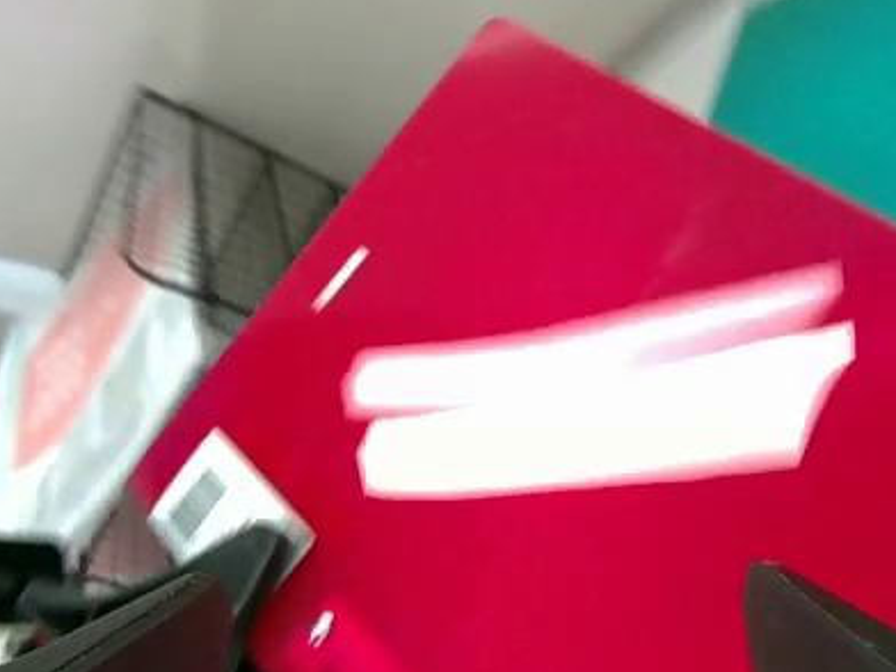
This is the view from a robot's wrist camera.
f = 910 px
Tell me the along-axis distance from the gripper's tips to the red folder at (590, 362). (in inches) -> About 4.9 in along the axis.
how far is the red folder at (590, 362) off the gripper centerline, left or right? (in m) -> 0.029 m to the right to line up with the red folder at (590, 362).
